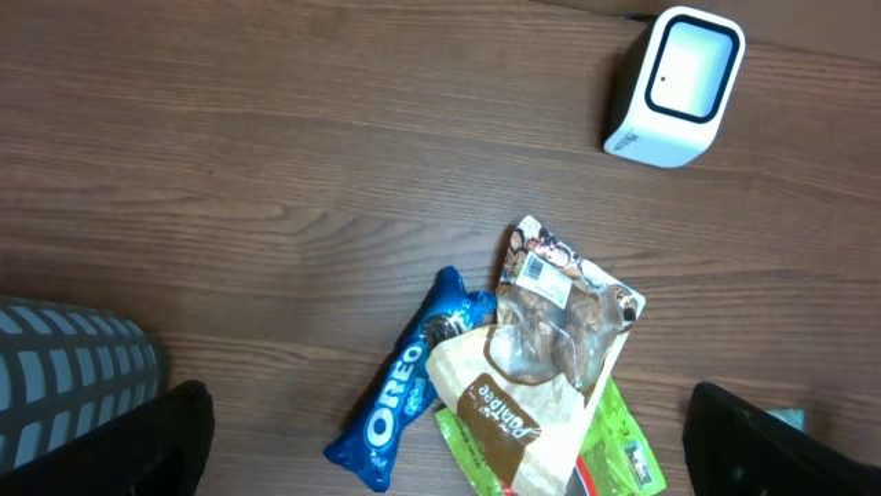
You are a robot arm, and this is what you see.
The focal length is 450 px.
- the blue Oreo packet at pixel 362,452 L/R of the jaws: left
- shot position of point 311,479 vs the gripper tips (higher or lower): lower
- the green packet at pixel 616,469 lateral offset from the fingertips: right 15.7cm
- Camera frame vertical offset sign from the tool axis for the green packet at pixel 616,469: down
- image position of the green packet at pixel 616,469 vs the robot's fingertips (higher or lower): lower
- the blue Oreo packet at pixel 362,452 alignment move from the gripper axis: left 6.4cm / down 23.3cm
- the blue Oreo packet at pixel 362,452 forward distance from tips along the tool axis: 18.0cm
